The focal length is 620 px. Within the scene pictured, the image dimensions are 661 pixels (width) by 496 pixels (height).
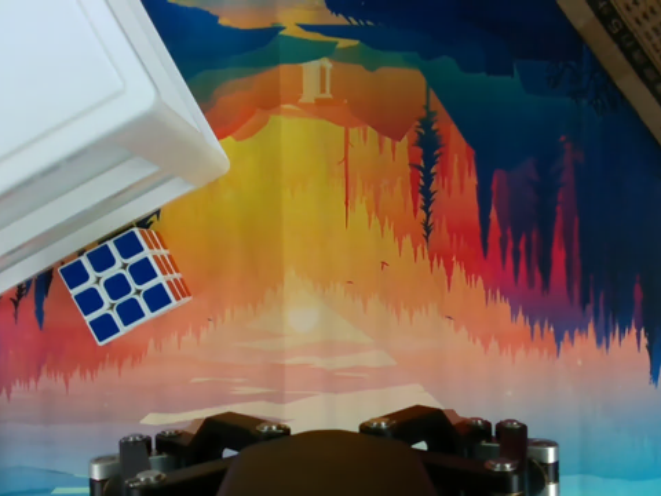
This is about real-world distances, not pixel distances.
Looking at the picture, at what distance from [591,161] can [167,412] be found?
0.351 metres

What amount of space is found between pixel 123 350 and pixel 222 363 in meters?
0.071

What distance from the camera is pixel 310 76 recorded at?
1.453 ft

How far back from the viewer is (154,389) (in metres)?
0.442

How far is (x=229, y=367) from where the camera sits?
44.3cm

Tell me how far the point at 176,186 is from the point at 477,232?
211 millimetres

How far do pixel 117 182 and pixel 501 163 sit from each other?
0.264m

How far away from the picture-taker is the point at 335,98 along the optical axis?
0.443 m

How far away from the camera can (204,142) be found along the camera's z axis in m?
0.347

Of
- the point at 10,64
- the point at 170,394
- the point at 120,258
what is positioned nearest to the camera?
the point at 10,64

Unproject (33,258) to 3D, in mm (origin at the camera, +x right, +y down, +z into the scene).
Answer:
(-192, 7, 403)

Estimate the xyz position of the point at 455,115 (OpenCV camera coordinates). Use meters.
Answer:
(0.089, -0.095, 0.445)

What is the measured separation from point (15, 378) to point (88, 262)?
12.4cm

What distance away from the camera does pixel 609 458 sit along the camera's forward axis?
0.448 metres

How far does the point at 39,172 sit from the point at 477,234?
0.978 ft

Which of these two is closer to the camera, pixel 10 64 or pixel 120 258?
pixel 10 64

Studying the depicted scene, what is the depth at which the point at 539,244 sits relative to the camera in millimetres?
446

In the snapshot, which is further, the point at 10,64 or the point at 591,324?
the point at 591,324

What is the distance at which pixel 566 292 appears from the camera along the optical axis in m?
0.447

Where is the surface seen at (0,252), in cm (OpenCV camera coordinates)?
(-17.4, 0.3, 32.9)

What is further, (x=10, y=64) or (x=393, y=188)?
(x=393, y=188)

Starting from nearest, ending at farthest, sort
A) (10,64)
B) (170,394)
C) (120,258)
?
1. (10,64)
2. (120,258)
3. (170,394)

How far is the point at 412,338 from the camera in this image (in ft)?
1.462
